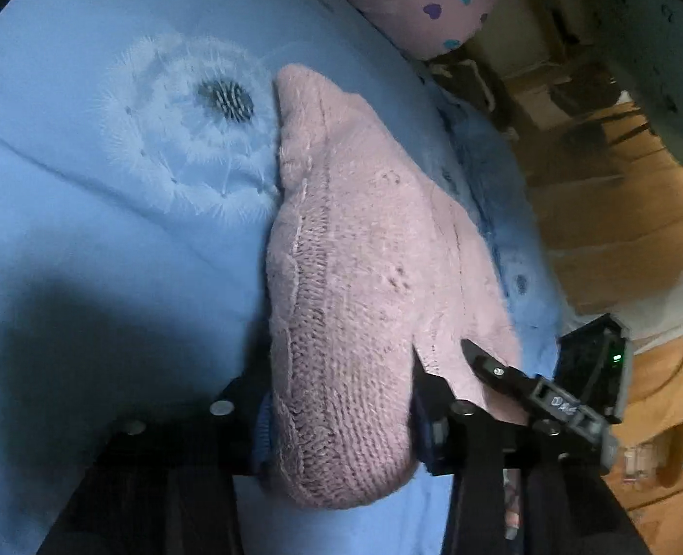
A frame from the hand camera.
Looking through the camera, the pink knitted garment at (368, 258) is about 4.4 in away.
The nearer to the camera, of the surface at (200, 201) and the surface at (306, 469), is the surface at (306, 469).
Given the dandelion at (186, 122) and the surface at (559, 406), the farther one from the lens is the surface at (559, 406).
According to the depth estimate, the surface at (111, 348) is 2.9 in from the camera.
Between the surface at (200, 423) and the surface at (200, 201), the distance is 3.5 in.
